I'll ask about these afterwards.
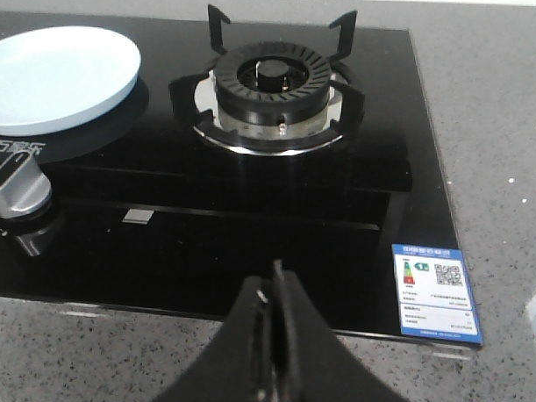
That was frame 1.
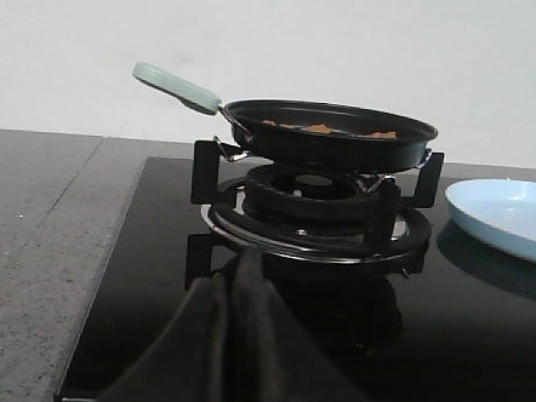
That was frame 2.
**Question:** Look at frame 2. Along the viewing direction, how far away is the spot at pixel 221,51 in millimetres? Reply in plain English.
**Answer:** 709 mm.

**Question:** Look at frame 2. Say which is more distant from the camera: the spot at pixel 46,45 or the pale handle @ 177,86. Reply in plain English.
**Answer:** The spot at pixel 46,45 sits farther back.

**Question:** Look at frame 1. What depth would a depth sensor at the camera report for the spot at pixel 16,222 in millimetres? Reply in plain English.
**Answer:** 313 mm, roughly.

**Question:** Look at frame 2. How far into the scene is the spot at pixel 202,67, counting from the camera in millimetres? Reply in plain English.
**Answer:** The spot at pixel 202,67 sits about 714 mm away.

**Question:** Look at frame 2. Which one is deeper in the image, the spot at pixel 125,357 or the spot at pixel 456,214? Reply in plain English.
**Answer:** The spot at pixel 456,214, by depth.

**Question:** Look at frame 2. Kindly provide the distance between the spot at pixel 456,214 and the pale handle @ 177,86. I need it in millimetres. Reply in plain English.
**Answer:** Somewhere around 249 mm.

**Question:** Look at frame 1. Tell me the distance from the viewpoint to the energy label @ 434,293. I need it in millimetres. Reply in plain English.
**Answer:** Around 273 mm.

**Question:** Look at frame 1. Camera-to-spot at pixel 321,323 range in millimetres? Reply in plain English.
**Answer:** That's 88 mm.

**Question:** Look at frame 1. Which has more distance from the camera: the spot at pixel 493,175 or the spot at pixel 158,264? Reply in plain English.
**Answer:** The spot at pixel 493,175, I'd say.

